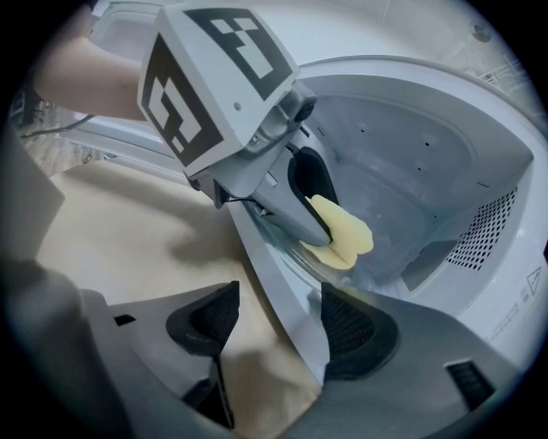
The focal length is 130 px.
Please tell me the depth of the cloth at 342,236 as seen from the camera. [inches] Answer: Roughly 5.1 in
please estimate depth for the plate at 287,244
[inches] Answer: Roughly 4.9 in
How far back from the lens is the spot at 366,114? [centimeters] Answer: Roughly 14.4 cm
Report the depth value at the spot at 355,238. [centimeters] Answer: Roughly 12.5 cm
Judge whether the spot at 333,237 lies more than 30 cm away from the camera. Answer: Nope
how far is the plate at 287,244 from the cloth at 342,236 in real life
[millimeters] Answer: Roughly 61 mm
